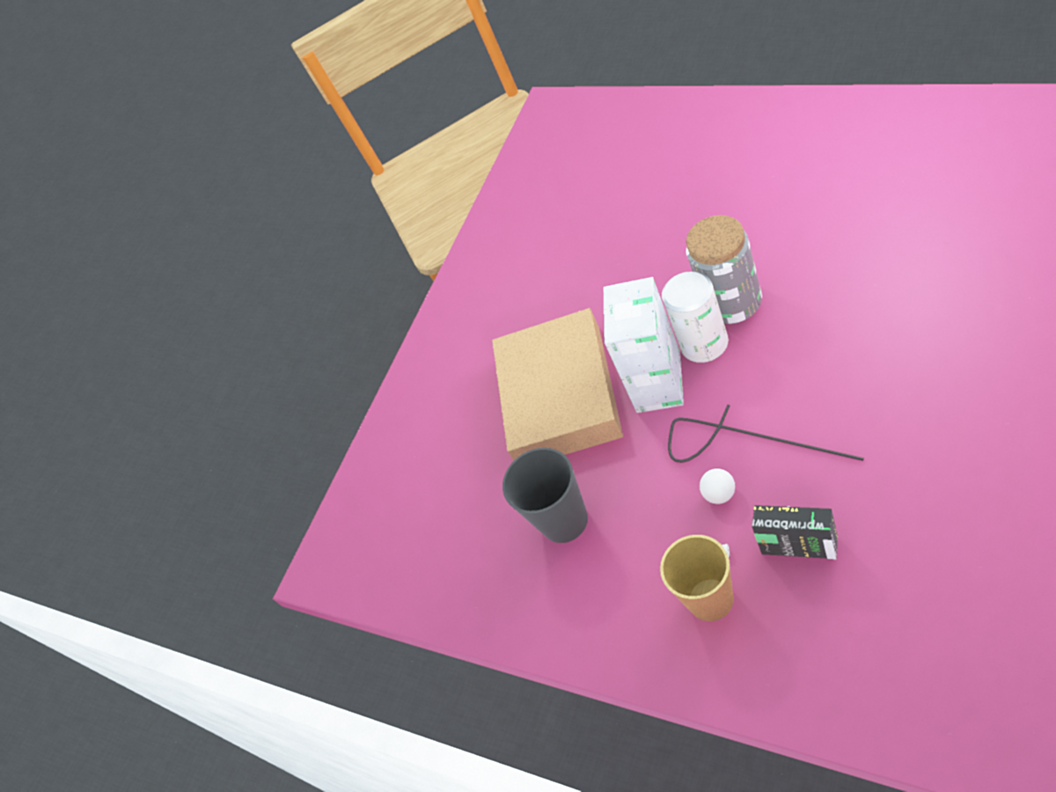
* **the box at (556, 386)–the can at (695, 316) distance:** 0.22 meters
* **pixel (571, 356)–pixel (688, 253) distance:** 0.21 meters
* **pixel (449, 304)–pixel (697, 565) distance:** 0.64 meters
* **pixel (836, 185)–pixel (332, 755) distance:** 1.05 meters
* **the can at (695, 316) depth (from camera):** 1.33 meters
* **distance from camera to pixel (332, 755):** 0.99 meters
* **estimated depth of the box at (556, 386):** 1.42 meters
